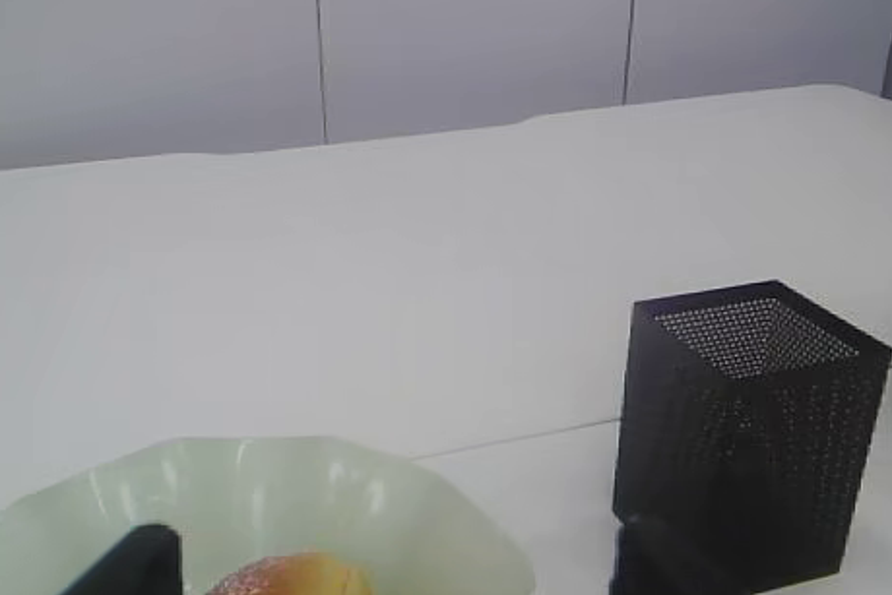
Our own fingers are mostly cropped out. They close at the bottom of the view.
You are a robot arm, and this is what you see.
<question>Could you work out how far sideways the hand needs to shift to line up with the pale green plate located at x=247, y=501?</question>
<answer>Left by 6.3 centimetres</answer>
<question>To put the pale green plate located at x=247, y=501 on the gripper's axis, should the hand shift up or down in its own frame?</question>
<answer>Down</answer>
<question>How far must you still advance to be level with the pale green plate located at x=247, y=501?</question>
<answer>~26.6 centimetres</answer>
